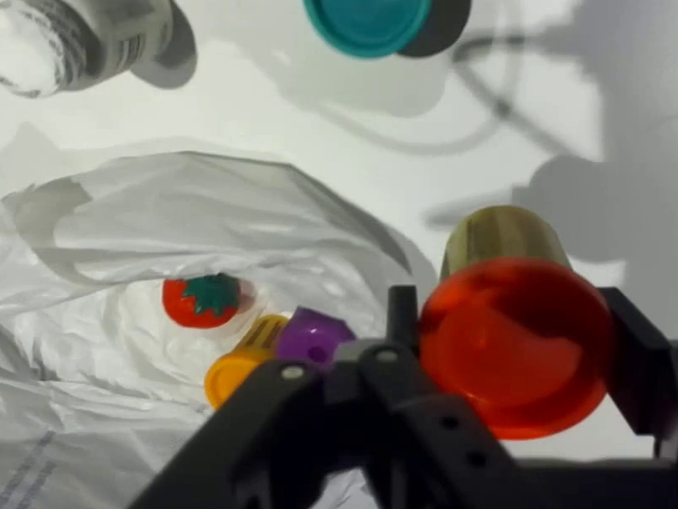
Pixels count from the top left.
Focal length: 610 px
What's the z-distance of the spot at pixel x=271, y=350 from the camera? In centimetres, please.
around 36.7 cm

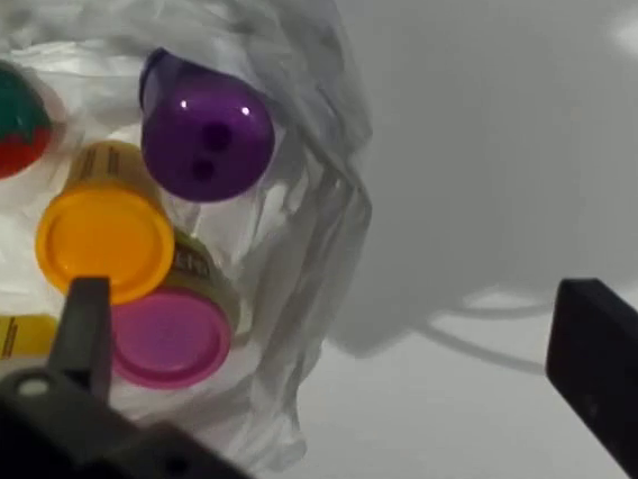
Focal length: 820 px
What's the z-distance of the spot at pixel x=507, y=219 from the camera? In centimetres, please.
around 38.3 cm

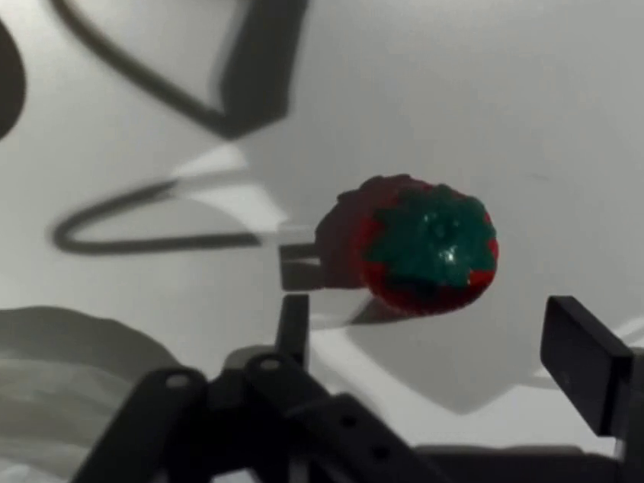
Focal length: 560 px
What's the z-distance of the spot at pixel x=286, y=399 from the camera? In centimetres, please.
around 10.6 cm

